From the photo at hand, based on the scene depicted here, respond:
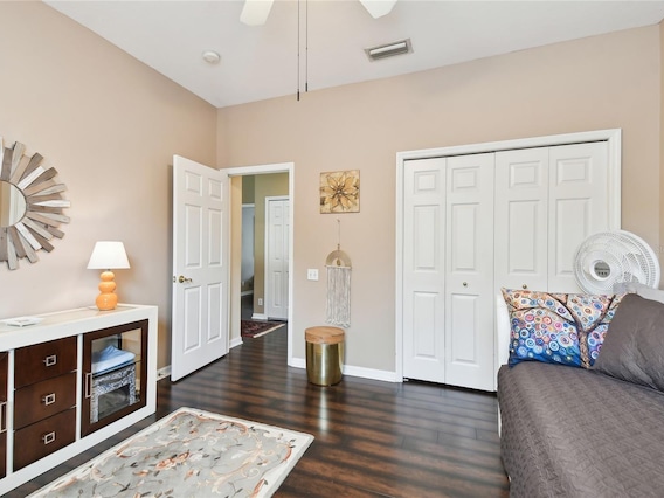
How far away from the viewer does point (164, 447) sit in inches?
77.3

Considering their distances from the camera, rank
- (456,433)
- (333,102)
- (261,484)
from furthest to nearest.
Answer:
(333,102) → (456,433) → (261,484)

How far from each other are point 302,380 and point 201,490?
1.49 meters

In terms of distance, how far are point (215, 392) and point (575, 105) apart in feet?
12.2

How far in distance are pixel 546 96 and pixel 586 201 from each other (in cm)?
90

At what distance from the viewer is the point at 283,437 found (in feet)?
6.84

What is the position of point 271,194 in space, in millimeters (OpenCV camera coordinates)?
(-1074, -964, 5806)

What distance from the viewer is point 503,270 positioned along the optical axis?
2.82 meters

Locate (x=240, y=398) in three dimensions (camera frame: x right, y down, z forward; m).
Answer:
(-0.75, 1.21, 2.66)

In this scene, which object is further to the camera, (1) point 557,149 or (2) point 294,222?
(2) point 294,222

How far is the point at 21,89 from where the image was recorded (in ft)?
6.72

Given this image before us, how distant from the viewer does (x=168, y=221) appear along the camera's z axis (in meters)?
3.19

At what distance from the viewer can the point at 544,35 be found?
102 inches

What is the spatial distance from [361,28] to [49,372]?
9.91 ft

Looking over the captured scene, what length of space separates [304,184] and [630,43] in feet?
9.16

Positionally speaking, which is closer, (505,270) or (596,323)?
(596,323)

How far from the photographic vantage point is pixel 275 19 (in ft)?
7.78

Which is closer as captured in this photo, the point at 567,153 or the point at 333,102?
the point at 567,153

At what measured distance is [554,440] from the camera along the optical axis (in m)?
1.12

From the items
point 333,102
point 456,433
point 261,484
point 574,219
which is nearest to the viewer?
point 261,484

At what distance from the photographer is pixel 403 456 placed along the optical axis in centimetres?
194

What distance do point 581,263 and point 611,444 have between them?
1531 mm

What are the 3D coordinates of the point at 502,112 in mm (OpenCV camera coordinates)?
(1428, -1149, 2823)
